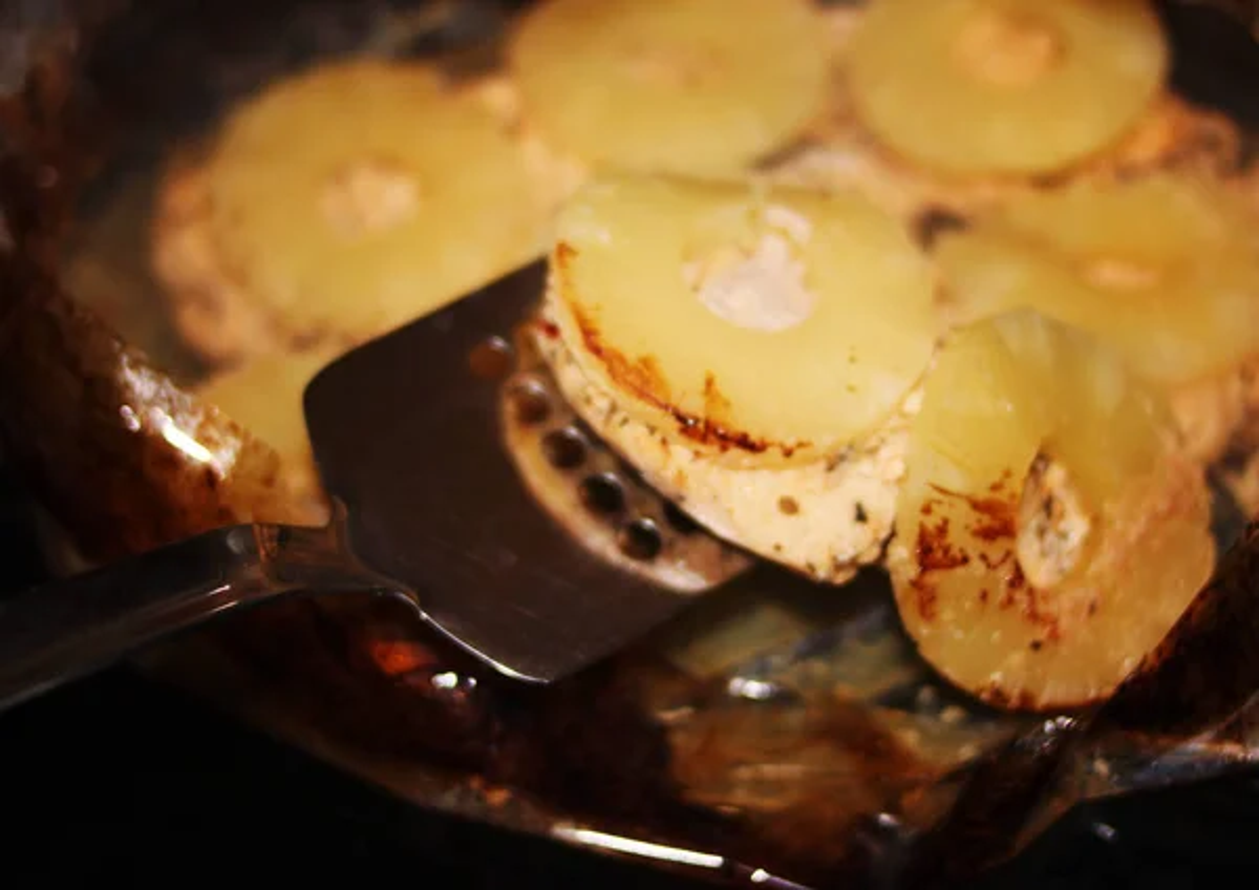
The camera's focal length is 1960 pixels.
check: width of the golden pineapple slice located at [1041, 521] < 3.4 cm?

No.

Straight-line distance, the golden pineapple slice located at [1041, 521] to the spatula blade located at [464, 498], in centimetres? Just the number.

11.8

